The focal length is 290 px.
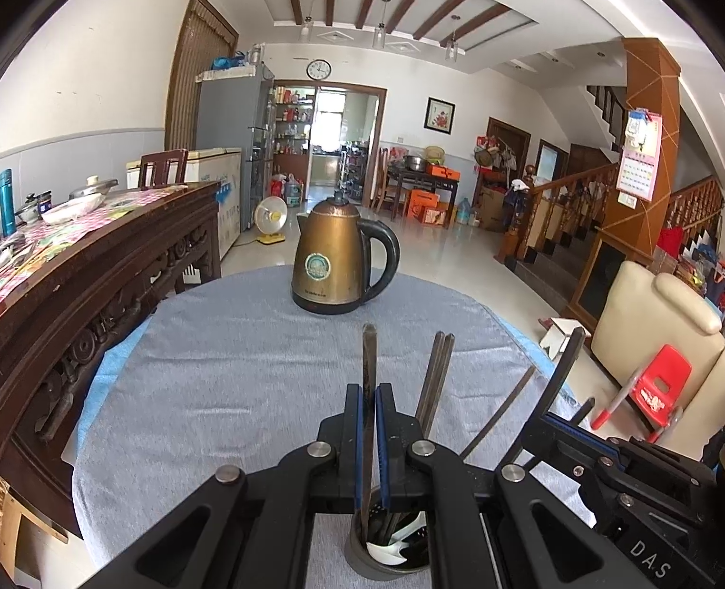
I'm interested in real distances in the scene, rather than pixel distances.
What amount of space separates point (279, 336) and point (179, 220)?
1.448ft

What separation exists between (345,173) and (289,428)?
16.150 feet

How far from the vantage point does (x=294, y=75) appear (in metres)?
3.486

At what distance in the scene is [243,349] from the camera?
457mm

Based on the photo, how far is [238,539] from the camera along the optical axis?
1.83 inches

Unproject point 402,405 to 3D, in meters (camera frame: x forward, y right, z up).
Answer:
(0.399, 0.058, -0.160)

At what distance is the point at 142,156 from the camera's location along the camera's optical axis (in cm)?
109.7

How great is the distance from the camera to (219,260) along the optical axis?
97.9 cm

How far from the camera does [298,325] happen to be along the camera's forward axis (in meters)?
0.538

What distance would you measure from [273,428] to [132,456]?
0.663 feet

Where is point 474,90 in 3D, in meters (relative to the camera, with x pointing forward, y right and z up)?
(3.745, 1.842, 3.456)

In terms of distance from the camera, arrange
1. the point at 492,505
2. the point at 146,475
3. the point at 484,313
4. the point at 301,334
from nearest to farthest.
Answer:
the point at 492,505 → the point at 146,475 → the point at 301,334 → the point at 484,313

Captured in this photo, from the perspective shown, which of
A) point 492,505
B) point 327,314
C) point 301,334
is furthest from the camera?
point 327,314

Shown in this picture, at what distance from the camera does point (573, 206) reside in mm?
2718

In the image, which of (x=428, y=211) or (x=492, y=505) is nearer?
(x=492, y=505)

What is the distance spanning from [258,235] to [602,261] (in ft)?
10.189

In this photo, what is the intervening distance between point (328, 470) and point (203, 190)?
0.893 metres

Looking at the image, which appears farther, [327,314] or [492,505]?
[327,314]

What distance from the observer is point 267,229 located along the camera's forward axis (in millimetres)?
2548

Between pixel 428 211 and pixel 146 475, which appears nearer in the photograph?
pixel 146 475

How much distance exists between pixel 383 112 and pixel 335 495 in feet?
15.950

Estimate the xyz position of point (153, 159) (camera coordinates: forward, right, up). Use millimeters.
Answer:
(1094, -1064, 720)

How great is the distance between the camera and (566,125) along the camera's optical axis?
376.1 centimetres
